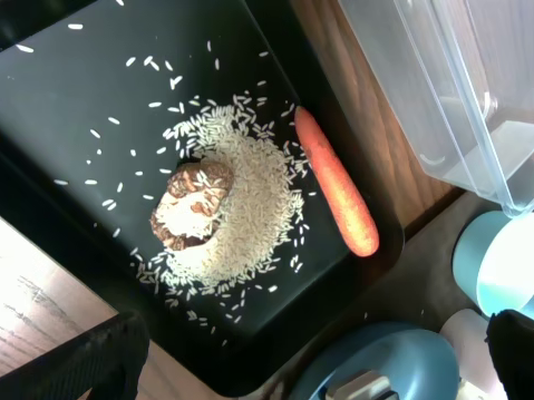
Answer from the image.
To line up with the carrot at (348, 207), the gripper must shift right.
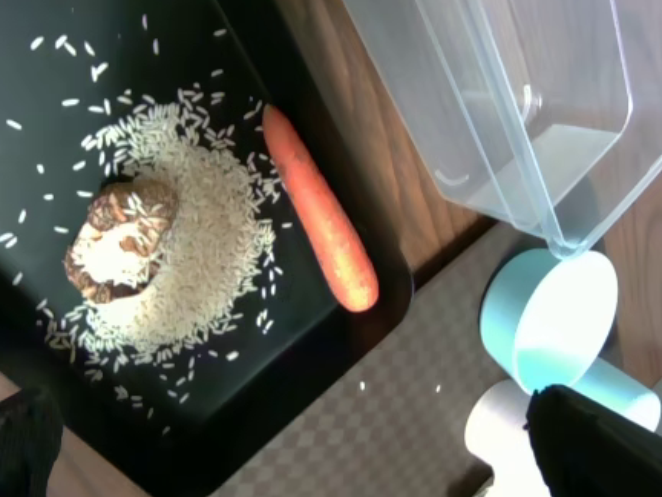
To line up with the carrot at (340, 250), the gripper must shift right.
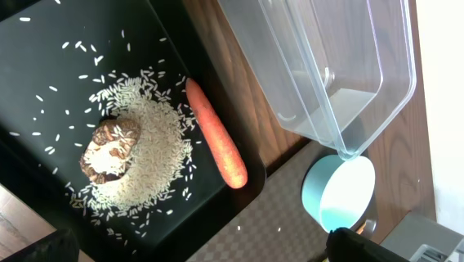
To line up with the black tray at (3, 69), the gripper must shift left.
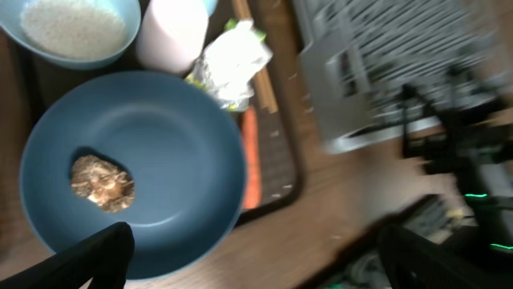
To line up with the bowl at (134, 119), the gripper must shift left.
